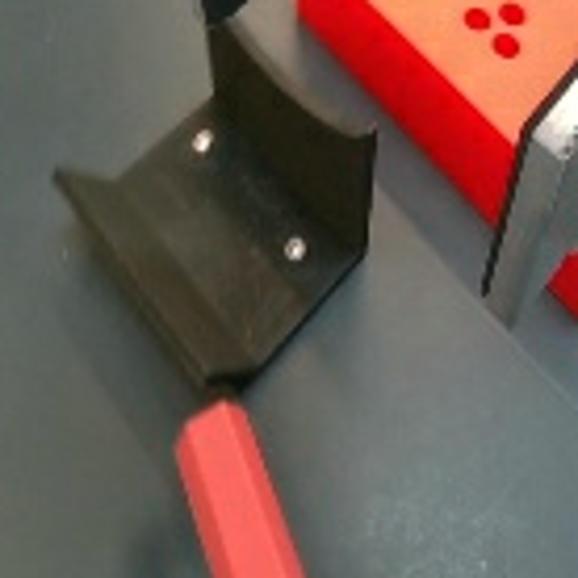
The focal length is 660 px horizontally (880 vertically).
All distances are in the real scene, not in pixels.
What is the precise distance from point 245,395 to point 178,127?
13.0cm

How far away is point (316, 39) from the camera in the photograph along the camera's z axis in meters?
0.411

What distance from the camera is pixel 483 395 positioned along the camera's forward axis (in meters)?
0.310

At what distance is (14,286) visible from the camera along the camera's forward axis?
345 mm

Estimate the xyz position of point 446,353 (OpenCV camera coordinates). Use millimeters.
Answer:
(78, 24, 320)

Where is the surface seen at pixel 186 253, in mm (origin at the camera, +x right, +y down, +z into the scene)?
(-52, -14, 340)

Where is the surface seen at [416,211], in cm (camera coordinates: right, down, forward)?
(7.0, -3.2, 35.5)

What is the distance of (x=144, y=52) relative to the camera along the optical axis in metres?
0.410

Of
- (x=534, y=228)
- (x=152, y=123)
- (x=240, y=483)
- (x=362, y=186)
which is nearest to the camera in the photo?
(x=534, y=228)

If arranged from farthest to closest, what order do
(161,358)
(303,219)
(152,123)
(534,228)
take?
(152,123) > (303,219) > (161,358) > (534,228)

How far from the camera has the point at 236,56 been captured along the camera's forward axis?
34.0cm

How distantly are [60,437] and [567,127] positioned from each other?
0.265 meters

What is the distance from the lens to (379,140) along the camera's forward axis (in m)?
0.376

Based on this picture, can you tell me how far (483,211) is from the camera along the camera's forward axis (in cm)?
34.9

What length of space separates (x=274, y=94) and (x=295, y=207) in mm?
48

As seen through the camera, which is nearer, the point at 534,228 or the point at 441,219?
the point at 534,228

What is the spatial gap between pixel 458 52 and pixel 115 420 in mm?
220

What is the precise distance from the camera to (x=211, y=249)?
1.118ft

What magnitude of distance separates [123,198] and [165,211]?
0.90 inches

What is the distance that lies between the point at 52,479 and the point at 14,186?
0.135 meters

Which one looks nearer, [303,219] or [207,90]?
[303,219]

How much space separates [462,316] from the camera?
12.94 inches

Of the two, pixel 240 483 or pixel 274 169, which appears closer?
pixel 240 483
